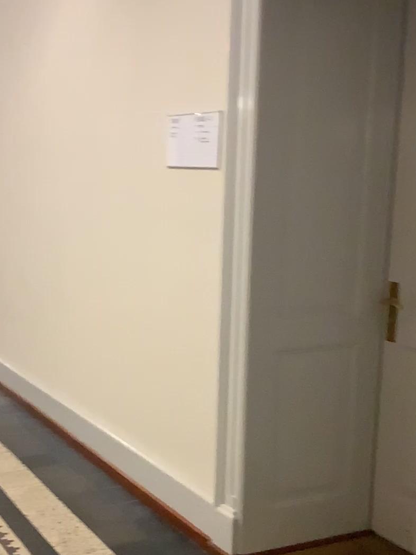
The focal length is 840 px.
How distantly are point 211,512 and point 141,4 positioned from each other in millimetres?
2200

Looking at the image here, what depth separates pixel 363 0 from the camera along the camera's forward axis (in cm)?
321

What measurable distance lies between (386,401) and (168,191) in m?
1.24

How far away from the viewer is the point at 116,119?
13.1ft

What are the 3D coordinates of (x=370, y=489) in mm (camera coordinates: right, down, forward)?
(664, 863, 3459)

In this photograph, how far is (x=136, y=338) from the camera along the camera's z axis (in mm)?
3837

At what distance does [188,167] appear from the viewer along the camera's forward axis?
11.1ft

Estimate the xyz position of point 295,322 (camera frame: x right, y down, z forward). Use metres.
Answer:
(0.33, 0.17, 3.24)

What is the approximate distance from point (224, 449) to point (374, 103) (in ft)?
4.71

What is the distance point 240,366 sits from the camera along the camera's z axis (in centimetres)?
312

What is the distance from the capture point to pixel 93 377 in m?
4.27

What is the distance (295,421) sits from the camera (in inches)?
130

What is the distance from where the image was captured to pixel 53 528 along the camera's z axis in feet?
11.5

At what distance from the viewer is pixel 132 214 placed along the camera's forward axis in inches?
152

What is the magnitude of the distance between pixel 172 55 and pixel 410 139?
1.02m

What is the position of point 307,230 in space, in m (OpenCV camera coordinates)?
(0.37, -0.17, 3.21)
